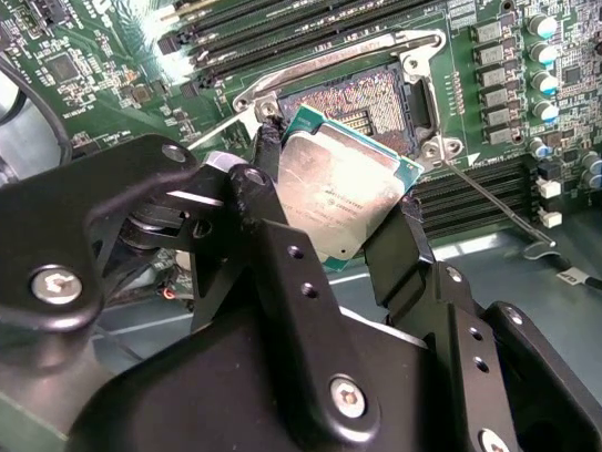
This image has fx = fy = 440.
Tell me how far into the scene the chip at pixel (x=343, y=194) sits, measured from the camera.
140 mm

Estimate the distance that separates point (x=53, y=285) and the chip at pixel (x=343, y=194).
94 mm

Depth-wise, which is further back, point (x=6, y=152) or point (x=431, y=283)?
Point (x=6, y=152)

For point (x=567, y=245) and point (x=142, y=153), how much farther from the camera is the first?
137 mm

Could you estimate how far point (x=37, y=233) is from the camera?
68 mm

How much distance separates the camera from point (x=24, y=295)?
58 mm

